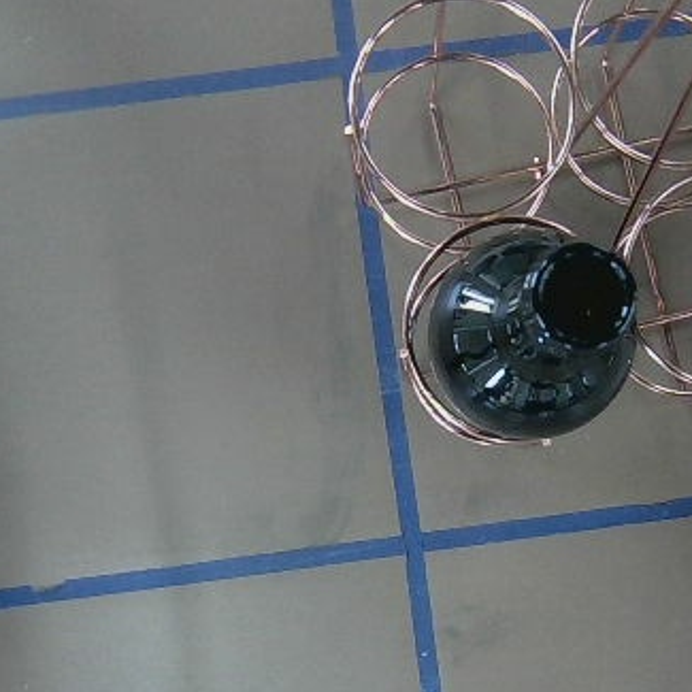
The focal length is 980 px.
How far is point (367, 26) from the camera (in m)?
0.49
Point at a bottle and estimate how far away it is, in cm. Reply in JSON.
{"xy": [535, 311], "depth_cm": 24.1}
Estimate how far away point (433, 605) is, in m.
0.50
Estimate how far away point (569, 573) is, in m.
0.50
